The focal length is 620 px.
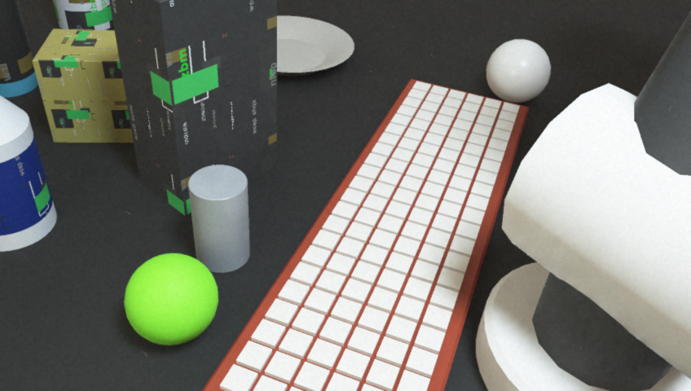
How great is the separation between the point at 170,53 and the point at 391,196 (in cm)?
20.6

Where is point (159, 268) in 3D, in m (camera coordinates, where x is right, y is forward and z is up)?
(-0.111, 0.369, -0.044)

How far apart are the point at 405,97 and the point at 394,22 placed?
0.229 metres

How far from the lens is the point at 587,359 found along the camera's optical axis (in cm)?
34.2

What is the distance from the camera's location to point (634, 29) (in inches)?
34.16

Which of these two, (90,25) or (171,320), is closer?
(171,320)

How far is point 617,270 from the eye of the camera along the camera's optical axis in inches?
11.36

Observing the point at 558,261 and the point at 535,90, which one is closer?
the point at 558,261

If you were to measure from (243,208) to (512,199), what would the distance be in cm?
18.5

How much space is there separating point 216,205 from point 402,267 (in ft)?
0.452

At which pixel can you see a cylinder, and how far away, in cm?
(220, 217), 41.4 cm

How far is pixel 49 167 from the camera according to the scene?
1.735ft

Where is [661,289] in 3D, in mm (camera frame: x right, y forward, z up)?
(140, 274, -42)

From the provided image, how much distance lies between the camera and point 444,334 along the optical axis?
1.296ft

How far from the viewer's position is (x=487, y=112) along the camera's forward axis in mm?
621

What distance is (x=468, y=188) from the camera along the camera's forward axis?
1.703ft

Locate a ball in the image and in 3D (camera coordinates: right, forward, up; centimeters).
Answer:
(518, 71), at (17.7, 63.1, 12.7)

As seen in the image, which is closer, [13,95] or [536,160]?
[536,160]

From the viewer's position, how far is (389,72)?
0.711m

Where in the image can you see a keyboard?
[387,256]
